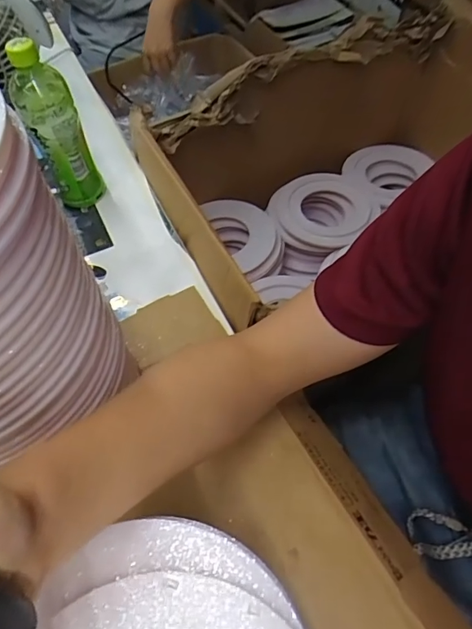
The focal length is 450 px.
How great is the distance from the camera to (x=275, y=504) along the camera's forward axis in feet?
1.303

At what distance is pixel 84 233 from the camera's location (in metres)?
0.598

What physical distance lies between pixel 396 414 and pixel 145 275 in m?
0.364

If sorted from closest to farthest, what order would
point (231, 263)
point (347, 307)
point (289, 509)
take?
1. point (347, 307)
2. point (289, 509)
3. point (231, 263)

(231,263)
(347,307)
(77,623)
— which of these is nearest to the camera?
(77,623)

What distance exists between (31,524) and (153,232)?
1.507ft

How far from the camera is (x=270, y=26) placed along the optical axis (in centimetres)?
192.2

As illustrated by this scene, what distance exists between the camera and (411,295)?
31.4cm

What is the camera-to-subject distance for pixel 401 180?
0.933m

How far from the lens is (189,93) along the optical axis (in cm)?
107.3

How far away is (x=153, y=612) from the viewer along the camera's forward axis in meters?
0.245

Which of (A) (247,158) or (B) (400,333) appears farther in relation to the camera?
(A) (247,158)

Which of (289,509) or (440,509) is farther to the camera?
(440,509)

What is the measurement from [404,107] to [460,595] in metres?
0.822

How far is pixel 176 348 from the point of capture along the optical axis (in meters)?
0.495

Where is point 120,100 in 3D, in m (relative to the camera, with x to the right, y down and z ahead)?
(-0.289, -0.536, 1.119)

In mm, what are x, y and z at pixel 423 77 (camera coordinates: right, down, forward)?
(351, -444, 839)

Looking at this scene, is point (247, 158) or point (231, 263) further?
point (247, 158)

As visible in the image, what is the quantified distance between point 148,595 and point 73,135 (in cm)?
50.0

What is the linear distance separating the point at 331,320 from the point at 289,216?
1.819ft

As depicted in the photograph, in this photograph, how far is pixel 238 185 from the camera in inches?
34.26

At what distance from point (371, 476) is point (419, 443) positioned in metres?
0.069

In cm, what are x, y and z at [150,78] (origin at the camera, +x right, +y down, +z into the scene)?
(-20.5, -56.8, 107.2)
